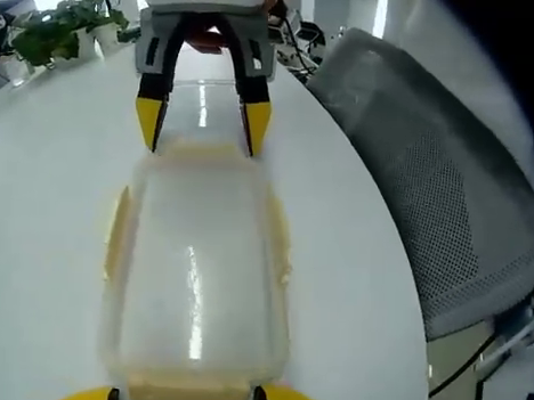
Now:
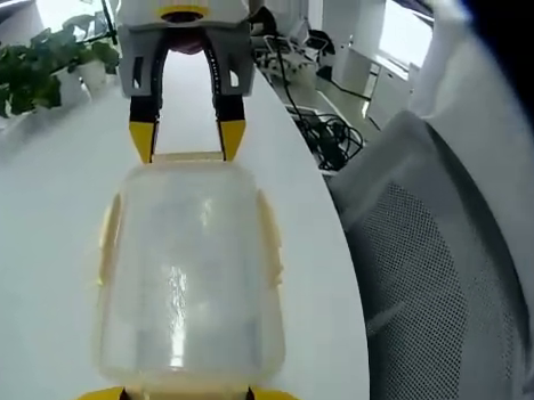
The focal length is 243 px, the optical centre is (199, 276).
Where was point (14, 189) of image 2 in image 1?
[36, 104]
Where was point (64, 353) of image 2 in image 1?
[77, 159]
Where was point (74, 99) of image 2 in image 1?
[89, 55]
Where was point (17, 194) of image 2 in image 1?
[40, 104]
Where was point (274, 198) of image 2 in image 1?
hidden
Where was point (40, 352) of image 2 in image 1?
[51, 167]
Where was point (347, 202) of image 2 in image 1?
[323, 91]
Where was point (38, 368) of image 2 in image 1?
[44, 179]
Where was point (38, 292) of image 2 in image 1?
[59, 136]
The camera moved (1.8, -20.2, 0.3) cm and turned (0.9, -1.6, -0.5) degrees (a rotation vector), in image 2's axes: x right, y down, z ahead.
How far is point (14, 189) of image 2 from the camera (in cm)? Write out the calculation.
Match in image 1: (36, 104)
Lens distortion: too large to triangulate
Depth by eye ≈ 34.2 cm
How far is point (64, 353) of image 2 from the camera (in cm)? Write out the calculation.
Match in image 1: (77, 159)
Lens distortion: too large to triangulate
Depth by eye ≈ 21.4 cm
